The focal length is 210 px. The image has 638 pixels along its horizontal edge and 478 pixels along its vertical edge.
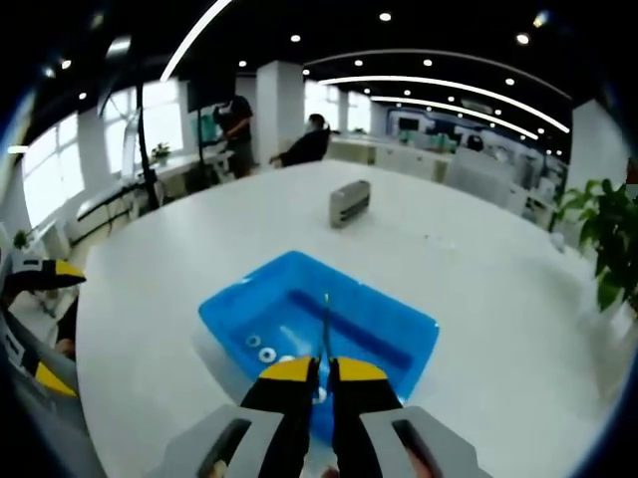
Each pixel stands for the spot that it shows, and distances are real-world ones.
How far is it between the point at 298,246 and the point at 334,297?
150 mm

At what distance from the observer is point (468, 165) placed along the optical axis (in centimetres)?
102.8

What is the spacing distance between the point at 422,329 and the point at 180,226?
494mm

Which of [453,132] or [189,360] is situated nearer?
[189,360]

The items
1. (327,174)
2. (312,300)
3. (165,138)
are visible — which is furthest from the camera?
(165,138)

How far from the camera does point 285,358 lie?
0.579ft

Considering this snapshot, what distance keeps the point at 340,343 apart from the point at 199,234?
34.1 centimetres

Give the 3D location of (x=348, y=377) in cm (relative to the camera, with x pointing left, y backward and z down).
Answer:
(-1.1, -7.9, 5.3)

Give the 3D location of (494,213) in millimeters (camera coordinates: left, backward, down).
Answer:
(-603, -548, -142)

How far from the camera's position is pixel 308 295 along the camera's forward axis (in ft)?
0.766

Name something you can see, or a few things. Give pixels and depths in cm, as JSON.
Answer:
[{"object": "white table", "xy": [478, 259], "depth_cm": 31.8}, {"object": "blue container", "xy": [231, 321], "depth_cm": 18.7}]

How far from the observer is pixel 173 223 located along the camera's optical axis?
423mm

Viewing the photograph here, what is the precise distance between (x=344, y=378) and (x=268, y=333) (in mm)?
139

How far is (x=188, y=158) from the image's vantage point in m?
1.868

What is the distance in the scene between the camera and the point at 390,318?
0.567 feet

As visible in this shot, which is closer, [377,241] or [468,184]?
[377,241]

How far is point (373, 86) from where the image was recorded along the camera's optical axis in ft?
13.268

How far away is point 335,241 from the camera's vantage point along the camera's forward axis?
1.164 feet
